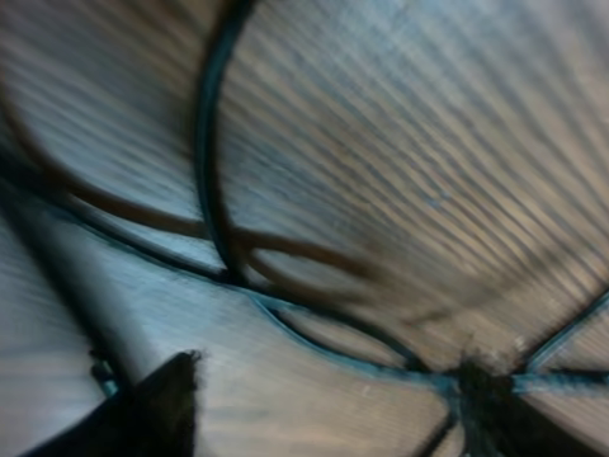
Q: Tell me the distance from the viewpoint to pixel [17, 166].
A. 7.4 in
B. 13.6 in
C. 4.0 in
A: C. 4.0 in
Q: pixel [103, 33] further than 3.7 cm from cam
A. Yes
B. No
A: A. Yes
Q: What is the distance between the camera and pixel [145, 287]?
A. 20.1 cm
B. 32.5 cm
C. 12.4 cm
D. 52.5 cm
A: C. 12.4 cm
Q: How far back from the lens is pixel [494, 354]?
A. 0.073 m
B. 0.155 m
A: B. 0.155 m
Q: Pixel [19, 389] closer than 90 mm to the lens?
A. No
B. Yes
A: A. No
